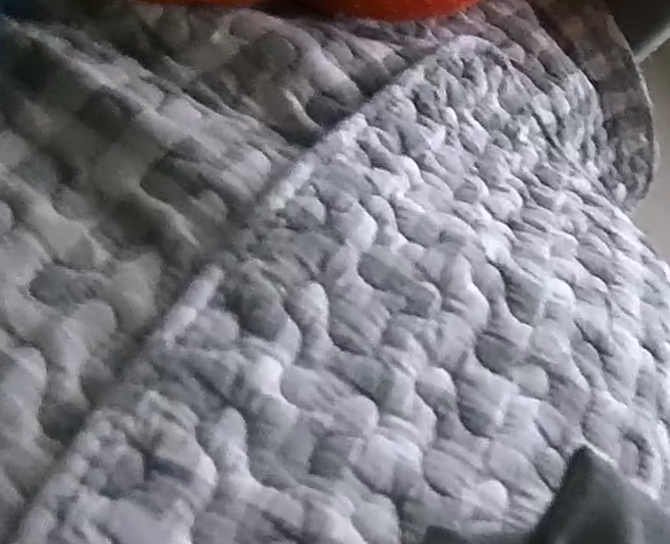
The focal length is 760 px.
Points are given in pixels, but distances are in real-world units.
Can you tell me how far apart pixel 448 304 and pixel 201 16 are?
0.16 metres

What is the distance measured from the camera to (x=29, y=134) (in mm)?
244

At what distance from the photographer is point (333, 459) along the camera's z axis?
0.20m

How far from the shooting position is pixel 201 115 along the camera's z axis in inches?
10.35

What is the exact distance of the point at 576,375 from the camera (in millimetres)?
260

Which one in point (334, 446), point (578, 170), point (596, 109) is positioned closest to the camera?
point (334, 446)

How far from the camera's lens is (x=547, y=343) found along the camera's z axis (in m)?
0.26

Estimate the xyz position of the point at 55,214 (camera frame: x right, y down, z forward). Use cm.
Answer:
(-8.8, -2.2, 23.0)

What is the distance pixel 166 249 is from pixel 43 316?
0.146 ft

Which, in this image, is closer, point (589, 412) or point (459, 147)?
point (589, 412)

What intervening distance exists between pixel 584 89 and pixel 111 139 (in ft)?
1.10

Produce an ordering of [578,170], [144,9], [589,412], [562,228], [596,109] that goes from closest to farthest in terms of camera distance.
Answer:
[589,412], [144,9], [562,228], [578,170], [596,109]

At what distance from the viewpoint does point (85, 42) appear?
27.9cm

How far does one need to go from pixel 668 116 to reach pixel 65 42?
5.459ft

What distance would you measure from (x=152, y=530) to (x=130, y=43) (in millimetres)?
201

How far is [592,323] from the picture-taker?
280 mm

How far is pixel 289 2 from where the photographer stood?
337 mm

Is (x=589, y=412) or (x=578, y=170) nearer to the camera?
(x=589, y=412)

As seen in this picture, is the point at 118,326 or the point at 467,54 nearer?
the point at 118,326

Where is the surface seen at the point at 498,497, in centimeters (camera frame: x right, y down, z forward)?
(4.9, 6.8, 21.8)

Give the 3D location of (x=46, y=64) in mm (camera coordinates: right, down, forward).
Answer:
(-104, -78, 252)

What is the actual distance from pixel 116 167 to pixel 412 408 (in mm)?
124

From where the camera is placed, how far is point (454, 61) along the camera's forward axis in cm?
35.7
